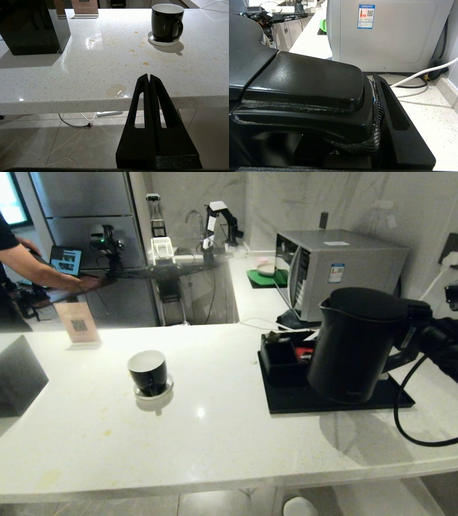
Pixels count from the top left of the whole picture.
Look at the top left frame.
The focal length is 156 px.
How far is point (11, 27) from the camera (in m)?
0.37
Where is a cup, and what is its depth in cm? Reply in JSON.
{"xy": [166, 23], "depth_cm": 43.5}
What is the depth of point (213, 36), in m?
0.54
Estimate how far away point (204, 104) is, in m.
0.34
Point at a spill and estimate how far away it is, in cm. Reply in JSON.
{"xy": [116, 90], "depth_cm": 33.4}
